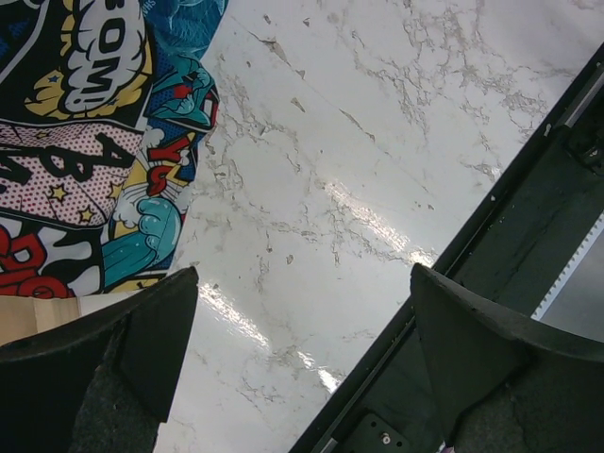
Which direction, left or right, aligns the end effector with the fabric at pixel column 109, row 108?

left

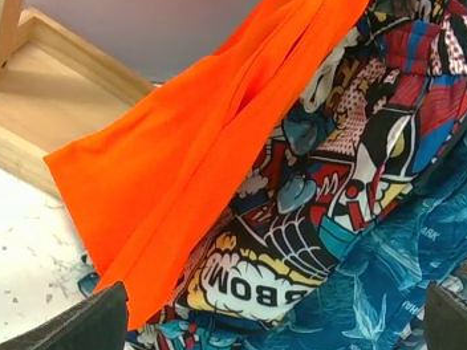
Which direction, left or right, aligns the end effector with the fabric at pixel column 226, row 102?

left

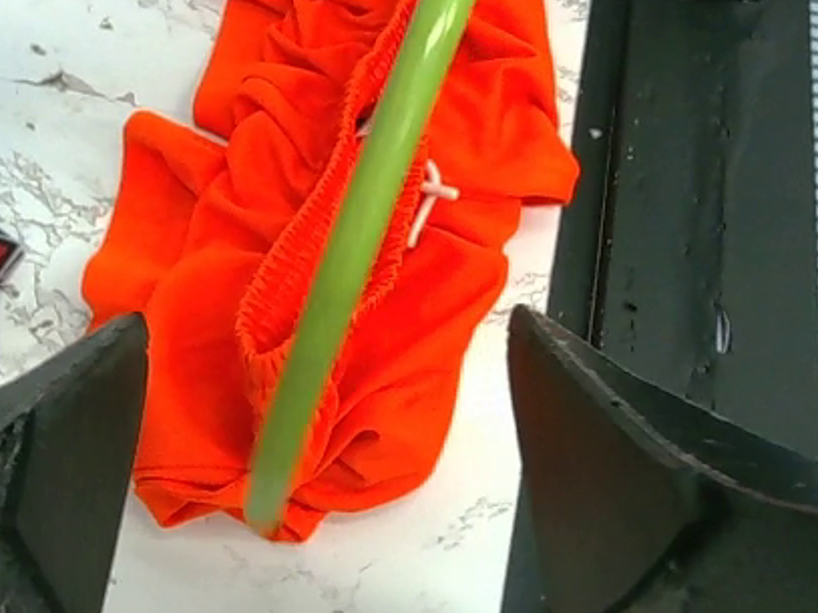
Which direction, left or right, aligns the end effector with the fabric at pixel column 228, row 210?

left

